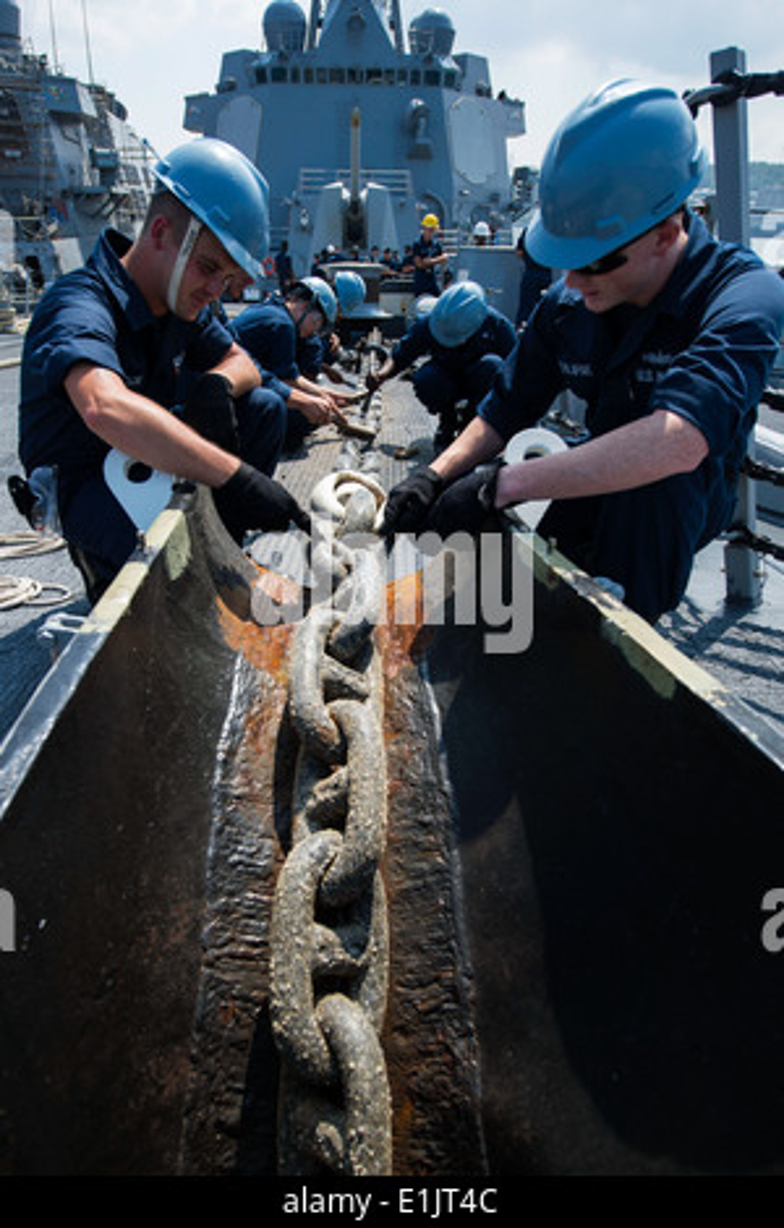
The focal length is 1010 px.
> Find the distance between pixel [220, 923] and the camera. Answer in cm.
Somewhere near 118.1 cm.
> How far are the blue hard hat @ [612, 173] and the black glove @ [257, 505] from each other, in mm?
Just about 743 mm.
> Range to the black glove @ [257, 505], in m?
It's 1.614 m away.
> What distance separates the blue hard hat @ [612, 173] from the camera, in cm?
153.2 cm or so.
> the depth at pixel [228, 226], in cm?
Around 175.6 cm.
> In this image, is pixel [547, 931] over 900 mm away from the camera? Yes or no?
Yes
